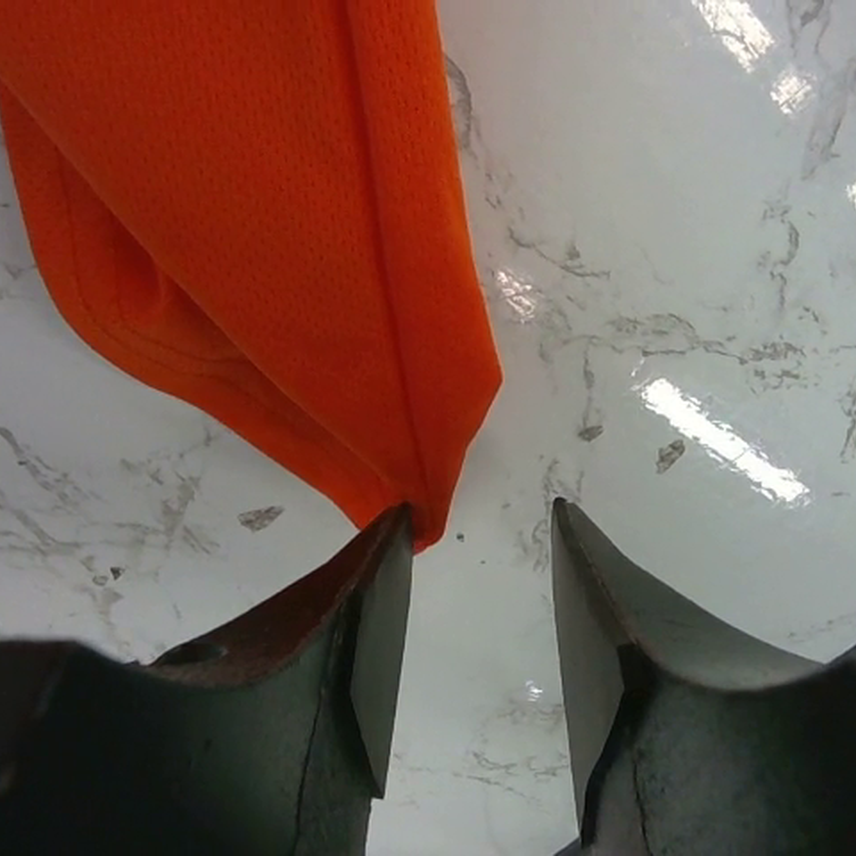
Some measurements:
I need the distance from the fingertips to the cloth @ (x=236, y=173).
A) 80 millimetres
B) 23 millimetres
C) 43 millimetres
A)
